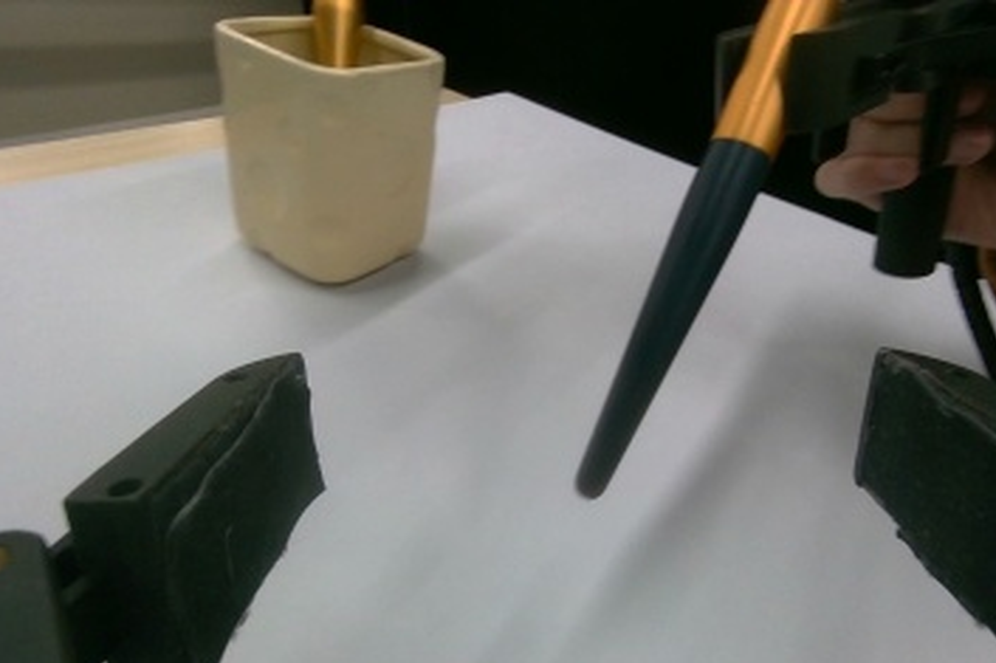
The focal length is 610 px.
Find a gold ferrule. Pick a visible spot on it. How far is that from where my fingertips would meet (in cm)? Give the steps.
Where the fingertips would meet: at (582, 374), depth ≈ 11.2 cm
Gold ferrule: at (331, 35), depth ≈ 29.3 cm
Ahead = object depth − fingertip depth = 29.3 − 11.2 = 18.1 cm
Right of the fingertips ≈ -10.3 cm
Down from the fingertips ≈ -15.3 cm
Straight-line distance = √(ahead² + right² + down²) = √(18.1² + (-10.3)² + (-15.3)²) = 25.8 cm
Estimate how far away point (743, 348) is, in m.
0.343
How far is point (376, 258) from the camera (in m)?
0.317
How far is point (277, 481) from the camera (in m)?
0.082
